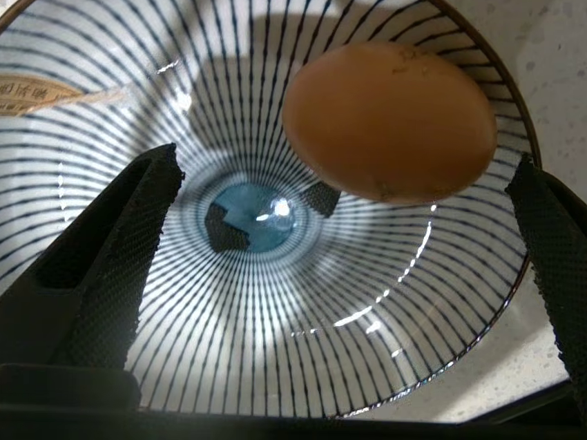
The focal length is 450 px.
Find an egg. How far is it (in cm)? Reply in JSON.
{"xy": [391, 128], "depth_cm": 11.0}
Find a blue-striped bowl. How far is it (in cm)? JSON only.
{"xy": [305, 328], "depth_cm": 18.3}
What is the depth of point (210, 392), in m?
0.183
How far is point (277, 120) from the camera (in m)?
0.142
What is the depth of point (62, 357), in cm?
7.0
